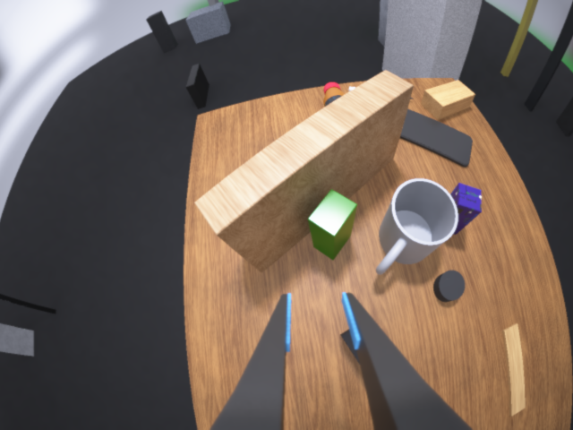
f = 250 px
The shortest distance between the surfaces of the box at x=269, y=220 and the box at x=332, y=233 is 1 cm.
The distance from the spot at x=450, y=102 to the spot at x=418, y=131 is 9 cm.
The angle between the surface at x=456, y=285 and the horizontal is 0 deg.
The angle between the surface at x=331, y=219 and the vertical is 90 deg.
